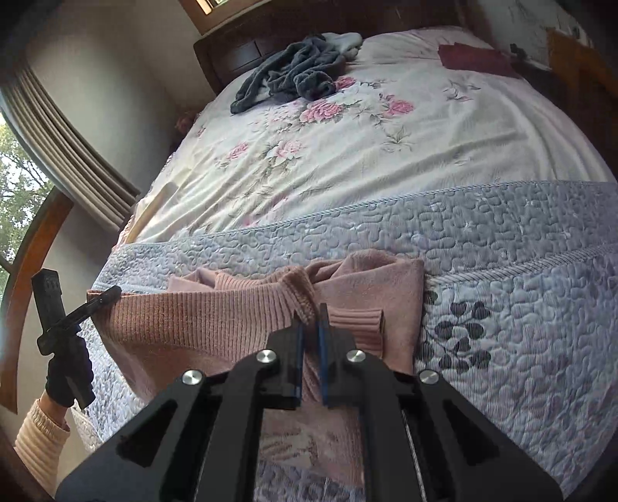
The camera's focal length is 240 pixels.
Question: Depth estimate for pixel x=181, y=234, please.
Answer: The range from the camera to pixel x=181, y=234 is 60.0 cm.

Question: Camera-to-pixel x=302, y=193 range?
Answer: The camera is separated from pixel x=302, y=193 by 49.7 cm.

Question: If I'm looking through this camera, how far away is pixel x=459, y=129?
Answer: The depth of pixel x=459, y=129 is 39.4 cm.

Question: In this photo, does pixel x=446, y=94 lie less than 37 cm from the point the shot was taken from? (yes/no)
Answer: no

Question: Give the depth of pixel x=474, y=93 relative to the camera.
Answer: The camera sees pixel x=474, y=93 at a depth of 43.3 cm.

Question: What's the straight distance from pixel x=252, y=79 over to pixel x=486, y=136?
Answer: The Euclidean distance from pixel x=252, y=79 to pixel x=486, y=136 measures 103.4 cm.

